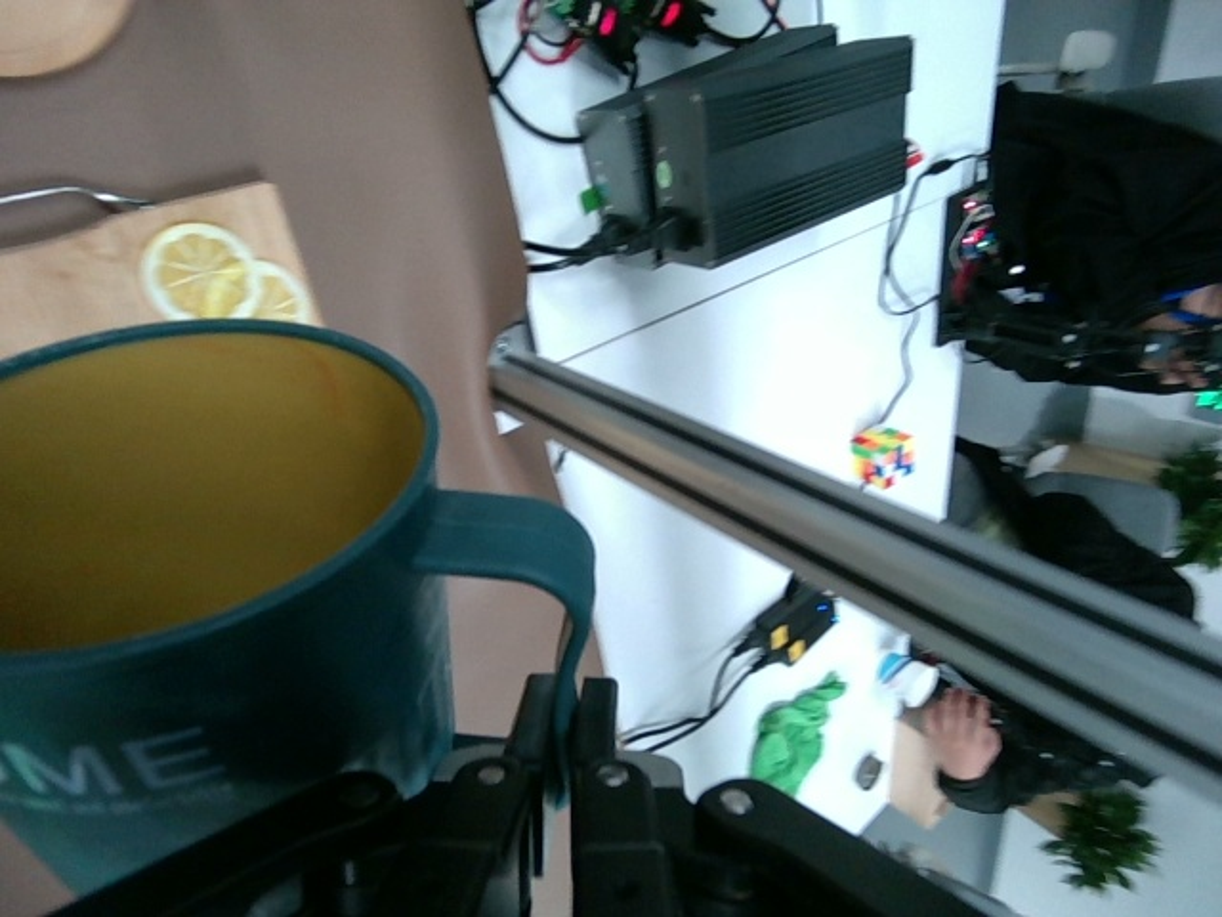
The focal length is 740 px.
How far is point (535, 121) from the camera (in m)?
0.537
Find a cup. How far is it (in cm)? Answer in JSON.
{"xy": [231, 533], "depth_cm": 15.8}
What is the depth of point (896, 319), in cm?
92.6
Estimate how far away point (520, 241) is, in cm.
53.3
